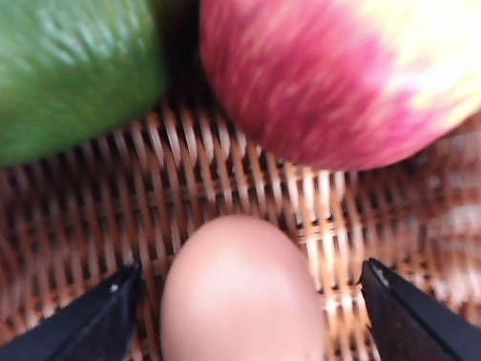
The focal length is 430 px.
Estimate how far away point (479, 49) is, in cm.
7.7
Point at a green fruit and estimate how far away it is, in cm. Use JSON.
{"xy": [63, 31], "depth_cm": 8.7}
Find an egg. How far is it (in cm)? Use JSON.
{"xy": [242, 327], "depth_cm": 10.2}
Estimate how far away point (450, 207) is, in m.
0.135
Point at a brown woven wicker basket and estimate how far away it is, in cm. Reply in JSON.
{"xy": [457, 215], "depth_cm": 13.4}
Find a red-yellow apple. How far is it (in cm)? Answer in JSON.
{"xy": [349, 51], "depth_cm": 7.2}
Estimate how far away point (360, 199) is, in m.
0.144
